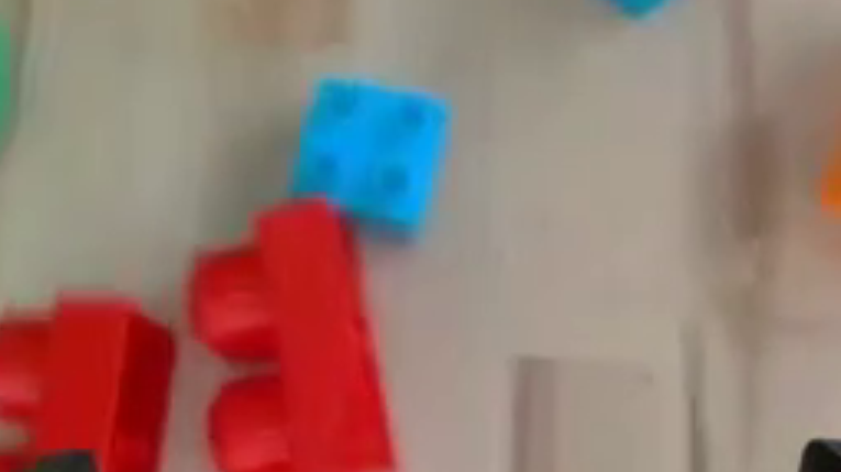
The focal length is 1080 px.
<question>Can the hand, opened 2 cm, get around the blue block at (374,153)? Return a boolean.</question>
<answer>False</answer>
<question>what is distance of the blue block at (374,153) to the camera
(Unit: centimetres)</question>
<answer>25.5</answer>
